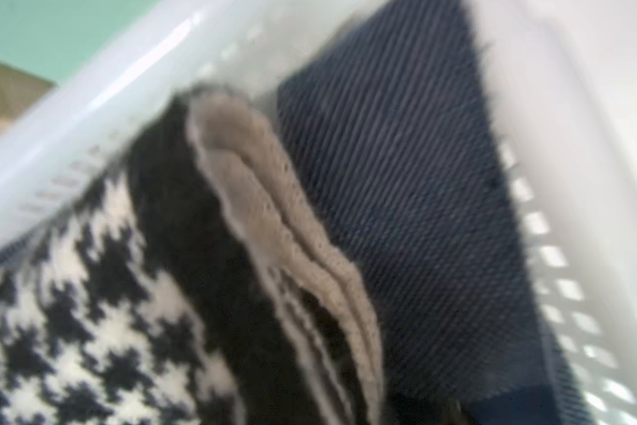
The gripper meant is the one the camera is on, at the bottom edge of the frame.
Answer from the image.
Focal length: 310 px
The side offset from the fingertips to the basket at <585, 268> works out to 7 cm right.
